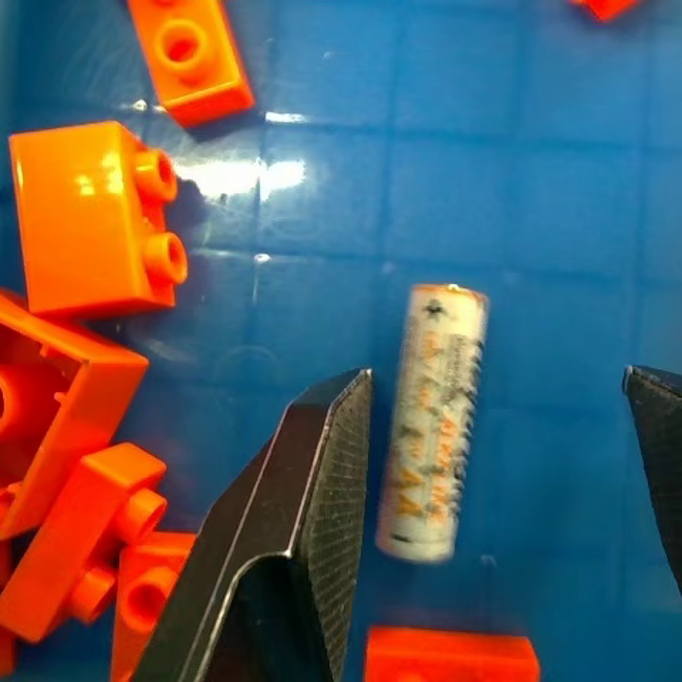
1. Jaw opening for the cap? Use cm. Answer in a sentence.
I don't see any cap in this image.
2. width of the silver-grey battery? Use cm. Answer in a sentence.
From the image, the width of the silver-grey battery is estimated at 1.4 centimetres.
